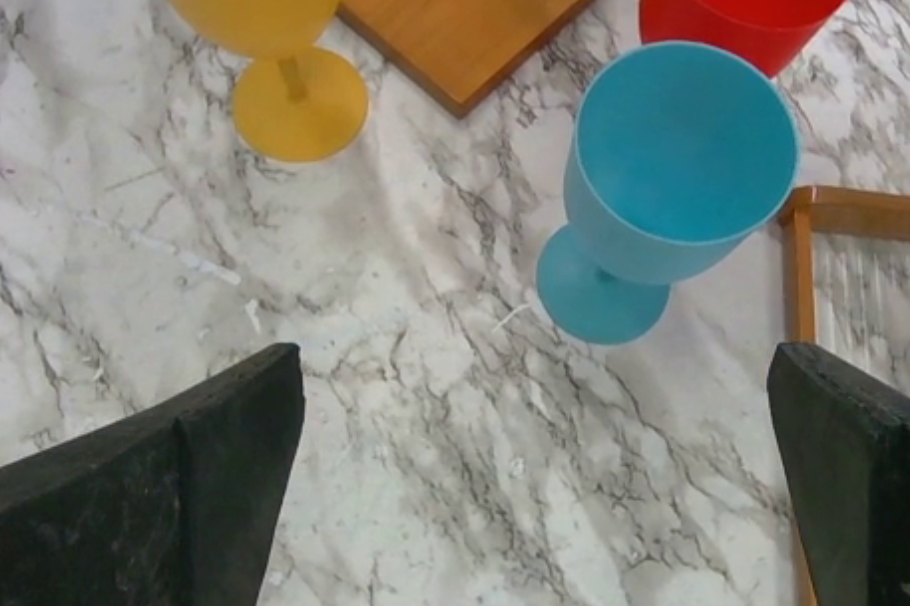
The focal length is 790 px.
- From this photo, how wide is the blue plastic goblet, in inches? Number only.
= 2.9
